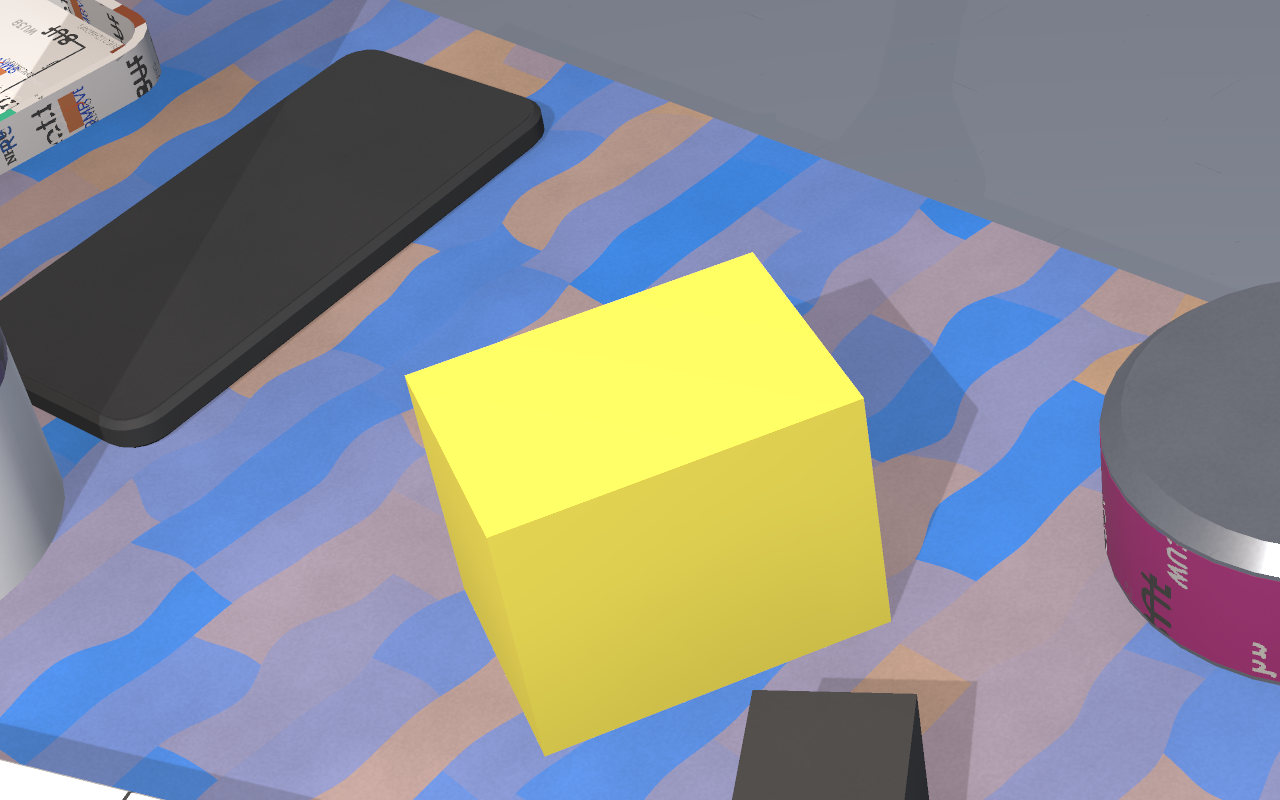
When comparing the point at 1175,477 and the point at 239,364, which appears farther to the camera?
the point at 239,364

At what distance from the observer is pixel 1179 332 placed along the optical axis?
1.513ft

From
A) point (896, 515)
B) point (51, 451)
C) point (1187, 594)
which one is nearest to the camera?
point (1187, 594)

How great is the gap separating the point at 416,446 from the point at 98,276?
0.107 m

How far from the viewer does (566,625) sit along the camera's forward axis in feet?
1.419

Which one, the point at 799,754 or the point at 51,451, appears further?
the point at 51,451

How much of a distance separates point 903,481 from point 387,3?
0.853 feet

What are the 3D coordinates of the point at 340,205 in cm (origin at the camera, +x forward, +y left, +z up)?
(58.9, 7.4, 4.8)

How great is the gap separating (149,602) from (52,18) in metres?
0.258

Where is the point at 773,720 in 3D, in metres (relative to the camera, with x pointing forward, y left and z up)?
(0.409, -0.023, -0.055)

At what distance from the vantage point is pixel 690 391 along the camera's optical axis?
0.436m

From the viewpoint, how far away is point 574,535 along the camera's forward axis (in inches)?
16.57

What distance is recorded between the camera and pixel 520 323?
555mm

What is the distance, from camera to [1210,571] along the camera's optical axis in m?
0.422

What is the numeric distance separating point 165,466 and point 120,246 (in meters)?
0.080

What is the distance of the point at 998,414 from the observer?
0.504 metres

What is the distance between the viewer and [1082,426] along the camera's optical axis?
0.498m
